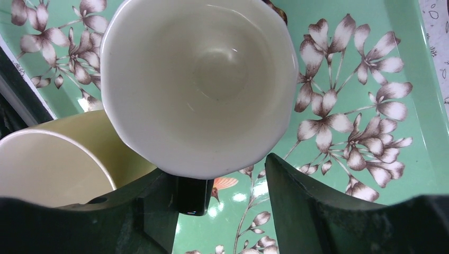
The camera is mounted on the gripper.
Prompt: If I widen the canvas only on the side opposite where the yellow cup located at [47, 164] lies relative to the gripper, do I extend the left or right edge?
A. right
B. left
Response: A

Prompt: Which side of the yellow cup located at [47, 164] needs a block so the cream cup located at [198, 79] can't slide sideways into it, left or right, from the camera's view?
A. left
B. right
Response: B

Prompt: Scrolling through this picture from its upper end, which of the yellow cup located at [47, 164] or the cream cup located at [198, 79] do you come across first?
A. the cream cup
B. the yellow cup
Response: A

